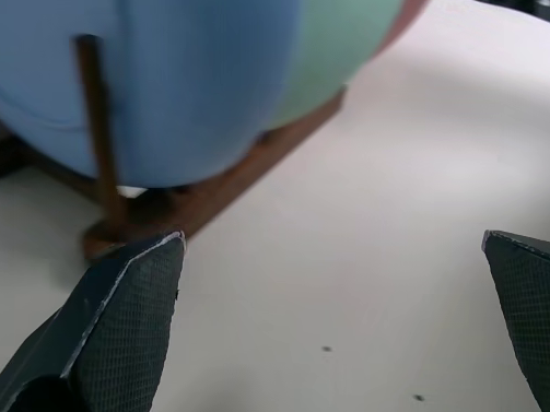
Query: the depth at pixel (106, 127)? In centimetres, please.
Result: 13.5 centimetres.
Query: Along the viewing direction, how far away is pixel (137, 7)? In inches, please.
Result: 4.3 inches.
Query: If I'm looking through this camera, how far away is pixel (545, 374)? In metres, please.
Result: 0.075 metres.
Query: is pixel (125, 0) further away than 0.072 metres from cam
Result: Yes.
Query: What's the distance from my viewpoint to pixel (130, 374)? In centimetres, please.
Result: 7.0 centimetres.
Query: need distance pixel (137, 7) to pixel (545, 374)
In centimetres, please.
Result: 12.0 centimetres.
